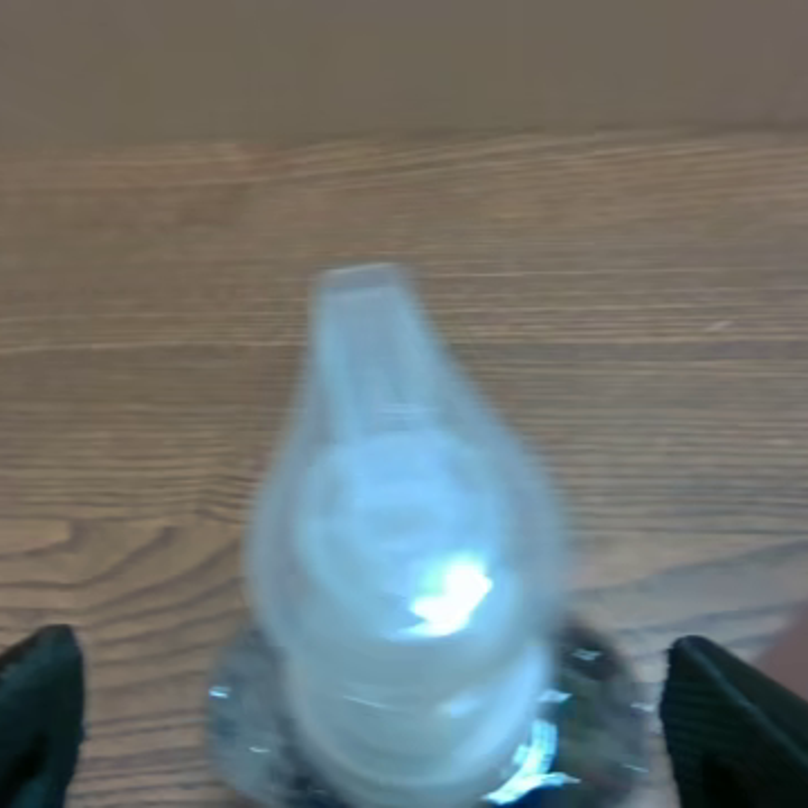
From the end effector fingertips to the bottle seen at column 416, row 687 it is 1.0 centimeters.
